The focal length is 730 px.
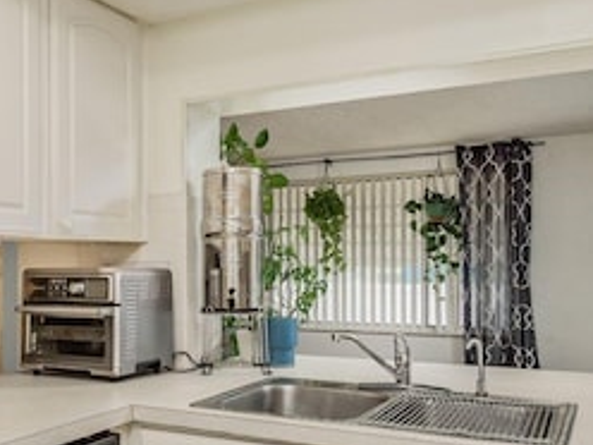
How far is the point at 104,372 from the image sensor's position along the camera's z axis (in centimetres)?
213

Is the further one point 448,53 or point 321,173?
point 321,173

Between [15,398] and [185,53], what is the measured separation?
133cm

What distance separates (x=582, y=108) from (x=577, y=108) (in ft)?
0.10

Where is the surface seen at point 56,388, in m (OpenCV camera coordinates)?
(-0.70, 0.48, 2.00)

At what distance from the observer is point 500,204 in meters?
6.06

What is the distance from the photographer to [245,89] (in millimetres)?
2440

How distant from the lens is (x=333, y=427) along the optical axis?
5.31 feet

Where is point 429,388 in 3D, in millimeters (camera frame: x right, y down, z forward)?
(365, 481, 2171)

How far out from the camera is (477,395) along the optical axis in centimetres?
203

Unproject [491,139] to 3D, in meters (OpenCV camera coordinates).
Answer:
(1.44, -0.62, 6.03)

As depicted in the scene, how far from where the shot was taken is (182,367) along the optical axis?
2.45m

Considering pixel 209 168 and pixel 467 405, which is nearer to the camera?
pixel 467 405

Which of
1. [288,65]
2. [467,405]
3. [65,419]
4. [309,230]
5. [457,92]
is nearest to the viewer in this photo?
[65,419]

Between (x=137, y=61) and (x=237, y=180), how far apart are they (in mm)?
593

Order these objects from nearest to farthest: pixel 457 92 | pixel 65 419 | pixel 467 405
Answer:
1. pixel 65 419
2. pixel 467 405
3. pixel 457 92

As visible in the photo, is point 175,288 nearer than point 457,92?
Yes

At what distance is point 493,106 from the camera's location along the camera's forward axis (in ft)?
15.9

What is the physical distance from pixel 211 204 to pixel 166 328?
439mm

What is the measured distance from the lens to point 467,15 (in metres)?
2.19

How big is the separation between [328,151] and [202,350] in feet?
13.2

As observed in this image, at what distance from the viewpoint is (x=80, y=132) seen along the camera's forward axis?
2.23 m

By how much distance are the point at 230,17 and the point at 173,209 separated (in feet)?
2.20
